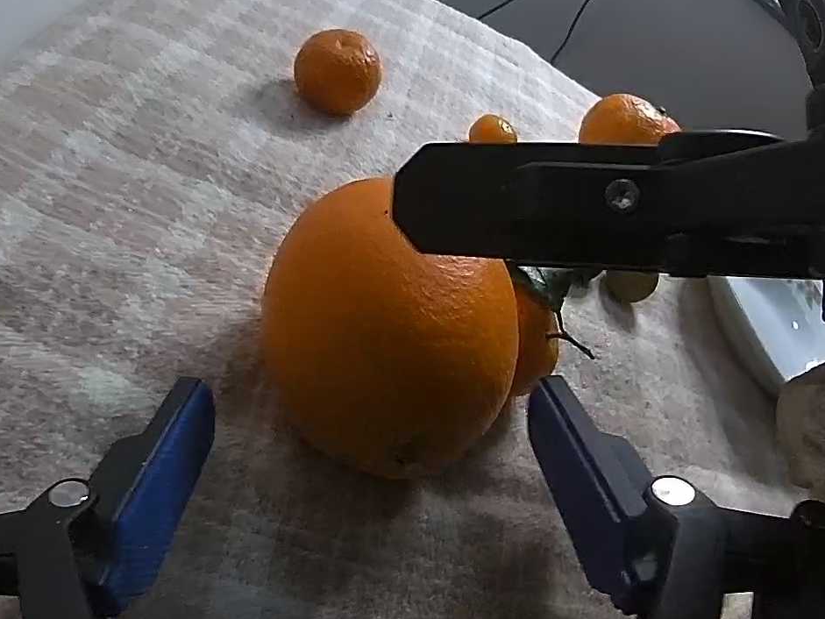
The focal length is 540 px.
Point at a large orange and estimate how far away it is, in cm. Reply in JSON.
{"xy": [386, 346], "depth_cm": 10.4}
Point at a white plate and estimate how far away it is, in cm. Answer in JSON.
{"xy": [771, 318], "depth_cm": 30.0}
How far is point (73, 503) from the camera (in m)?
0.069
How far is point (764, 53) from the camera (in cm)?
58.4
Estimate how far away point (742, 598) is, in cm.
14.7
